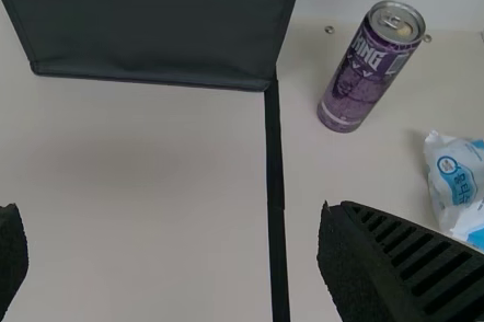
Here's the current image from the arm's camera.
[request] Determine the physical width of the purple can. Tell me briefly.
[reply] roughly 5.4 cm
